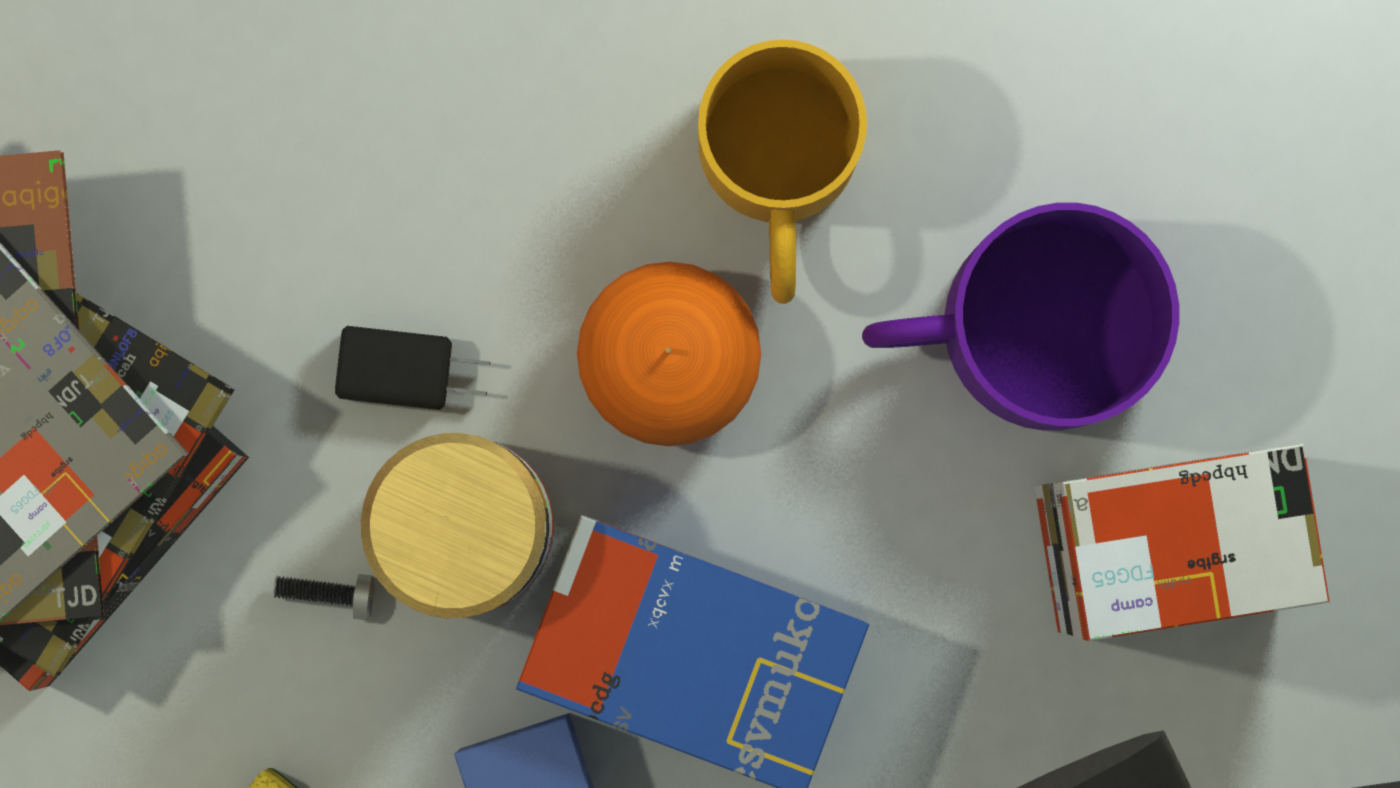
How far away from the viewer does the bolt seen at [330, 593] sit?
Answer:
1.94 m
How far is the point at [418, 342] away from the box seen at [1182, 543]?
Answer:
0.34 m
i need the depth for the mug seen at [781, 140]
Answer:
1.96 m
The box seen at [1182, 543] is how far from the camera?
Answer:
1.80 m
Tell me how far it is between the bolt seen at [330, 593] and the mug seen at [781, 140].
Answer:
0.27 m
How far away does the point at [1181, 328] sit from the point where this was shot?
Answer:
1.96 m
